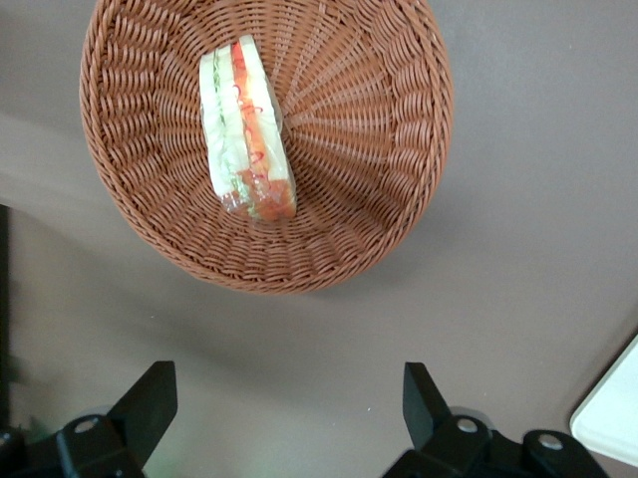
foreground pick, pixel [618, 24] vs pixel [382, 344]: pixel [618, 24]
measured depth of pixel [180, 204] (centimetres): 37.0
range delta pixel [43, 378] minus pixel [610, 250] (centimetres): 13.3
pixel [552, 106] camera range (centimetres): 32.7
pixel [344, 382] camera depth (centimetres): 45.1
